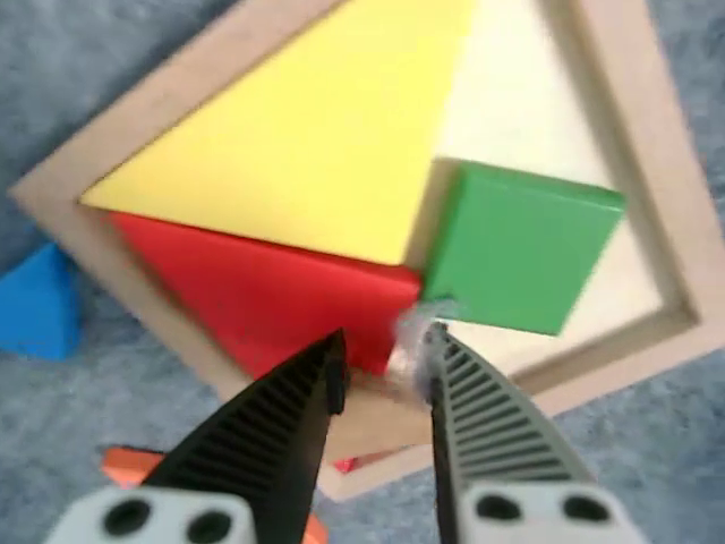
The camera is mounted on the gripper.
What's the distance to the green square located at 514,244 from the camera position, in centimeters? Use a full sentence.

The distance from the camera to the green square located at 514,244 is 11.0 cm.

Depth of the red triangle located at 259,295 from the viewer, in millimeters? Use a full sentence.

The camera is separated from the red triangle located at 259,295 by 119 mm.

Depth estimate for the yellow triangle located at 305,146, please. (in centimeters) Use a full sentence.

The camera sees the yellow triangle located at 305,146 at a depth of 10.1 cm.

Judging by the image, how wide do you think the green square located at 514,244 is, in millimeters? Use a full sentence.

Edge to edge, the green square located at 514,244 spans 35 mm.

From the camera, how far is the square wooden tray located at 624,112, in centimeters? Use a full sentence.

The depth of the square wooden tray located at 624,112 is 9.8 cm.

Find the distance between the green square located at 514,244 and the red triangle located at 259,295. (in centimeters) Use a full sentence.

Going straight from the green square located at 514,244 to the red triangle located at 259,295 covers 5.8 cm.

